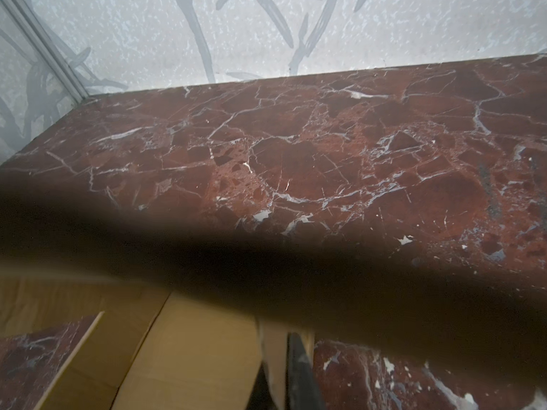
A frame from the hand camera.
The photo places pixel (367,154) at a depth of 32.9 centimetres.
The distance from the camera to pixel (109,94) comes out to 63.4 centimetres.
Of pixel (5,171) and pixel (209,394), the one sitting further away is pixel (5,171).
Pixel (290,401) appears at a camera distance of 6.3 centimetres.
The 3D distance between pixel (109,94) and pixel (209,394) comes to 70.7 centimetres.
